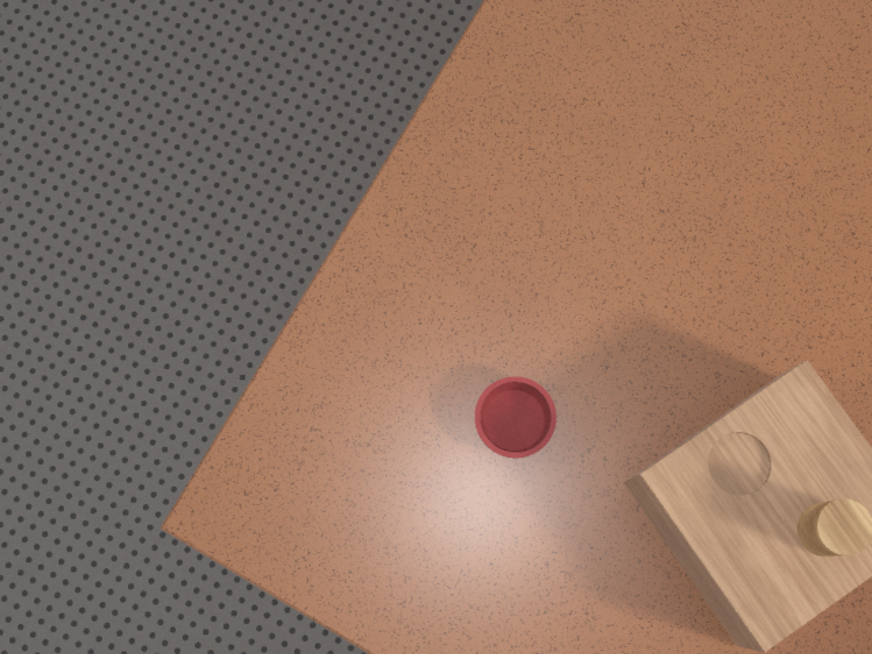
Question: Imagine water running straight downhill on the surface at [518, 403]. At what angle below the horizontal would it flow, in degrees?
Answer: about 0°

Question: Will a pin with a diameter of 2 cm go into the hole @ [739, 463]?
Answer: yes

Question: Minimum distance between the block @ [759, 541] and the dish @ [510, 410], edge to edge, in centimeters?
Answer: about 6 cm

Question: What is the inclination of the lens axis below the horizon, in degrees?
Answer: about 79°

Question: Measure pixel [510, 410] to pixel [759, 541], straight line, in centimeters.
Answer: about 19 cm

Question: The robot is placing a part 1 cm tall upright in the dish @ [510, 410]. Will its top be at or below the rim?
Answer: yes

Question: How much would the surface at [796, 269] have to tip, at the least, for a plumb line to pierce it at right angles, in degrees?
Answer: about 0°

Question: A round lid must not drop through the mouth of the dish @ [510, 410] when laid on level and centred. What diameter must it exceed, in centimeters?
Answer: about 5 cm

